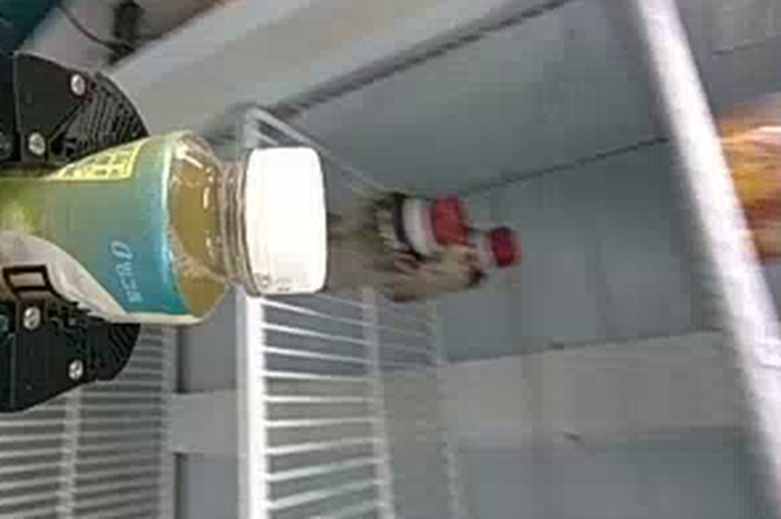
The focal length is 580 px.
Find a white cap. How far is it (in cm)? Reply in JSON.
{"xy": [287, 221], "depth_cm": 14.2}
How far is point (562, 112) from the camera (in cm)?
51.3
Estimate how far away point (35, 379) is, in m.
0.140
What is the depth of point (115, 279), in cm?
14.2
